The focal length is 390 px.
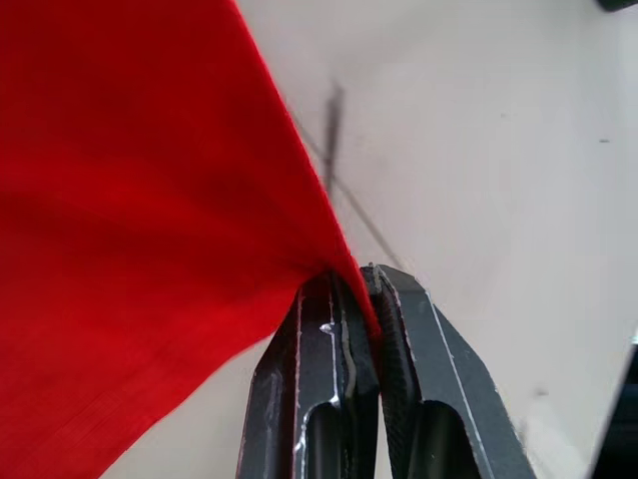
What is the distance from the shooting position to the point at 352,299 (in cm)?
7.5

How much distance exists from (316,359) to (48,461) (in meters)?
0.07

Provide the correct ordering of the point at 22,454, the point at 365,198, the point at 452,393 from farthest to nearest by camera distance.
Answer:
the point at 365,198 > the point at 22,454 > the point at 452,393

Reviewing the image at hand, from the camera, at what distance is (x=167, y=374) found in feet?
0.32

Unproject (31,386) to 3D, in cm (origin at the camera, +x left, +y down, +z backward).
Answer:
(6.6, 3.3, -8.9)

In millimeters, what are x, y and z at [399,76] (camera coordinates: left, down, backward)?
(-28, -57, -136)

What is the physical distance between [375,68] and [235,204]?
0.07 m

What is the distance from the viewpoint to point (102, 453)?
0.09m

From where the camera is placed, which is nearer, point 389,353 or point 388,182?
point 389,353

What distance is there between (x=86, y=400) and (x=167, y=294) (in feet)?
0.10

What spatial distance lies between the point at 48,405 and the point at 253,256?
0.191ft

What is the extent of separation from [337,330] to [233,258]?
40 mm

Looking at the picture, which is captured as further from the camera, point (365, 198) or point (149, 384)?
point (365, 198)

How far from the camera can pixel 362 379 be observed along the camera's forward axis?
0.06 metres

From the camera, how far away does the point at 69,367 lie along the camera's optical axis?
9.1 cm

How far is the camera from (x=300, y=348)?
0.212 feet

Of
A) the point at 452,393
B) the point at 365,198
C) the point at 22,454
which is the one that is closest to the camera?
the point at 452,393

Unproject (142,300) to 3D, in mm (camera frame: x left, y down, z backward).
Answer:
(43, 15, -95)

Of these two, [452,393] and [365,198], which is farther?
[365,198]

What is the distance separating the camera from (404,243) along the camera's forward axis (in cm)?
14.0

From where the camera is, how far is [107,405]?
9.4 cm

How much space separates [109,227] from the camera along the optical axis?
90 millimetres

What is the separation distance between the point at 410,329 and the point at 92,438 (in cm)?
8.0
